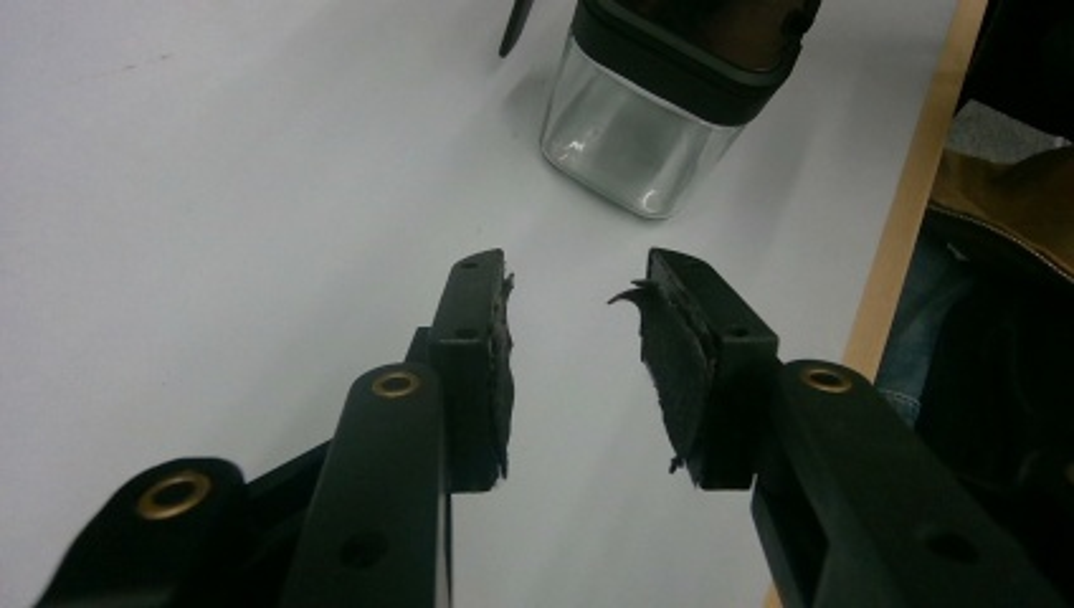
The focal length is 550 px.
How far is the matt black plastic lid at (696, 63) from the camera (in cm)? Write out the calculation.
Actual span ≈ 6.2 cm
Endpoints: (599, 63), (794, 63)
Apparent span = 794 - 599 = 195 px
Depth = focal length * actual span / apparent span = 550 * 6.2 / 195 = 17.5 cm
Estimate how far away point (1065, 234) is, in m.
0.292
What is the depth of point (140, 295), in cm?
19.3
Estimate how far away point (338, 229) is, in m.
0.217
